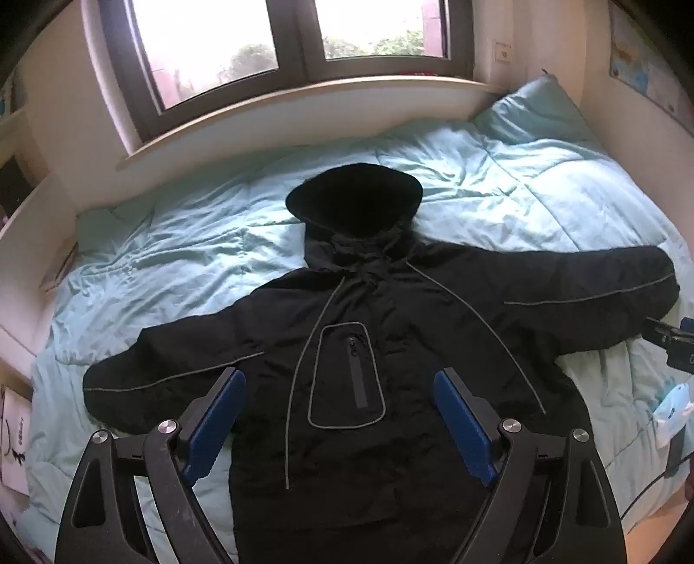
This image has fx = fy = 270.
Question: Point to the light blue duvet.
Answer: 182,247

Question: Give a pixel on the blue pillow, and its distance along the optical axis in centimeters.
Answer: 538,113, 50.2 centimeters

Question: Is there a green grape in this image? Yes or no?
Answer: no

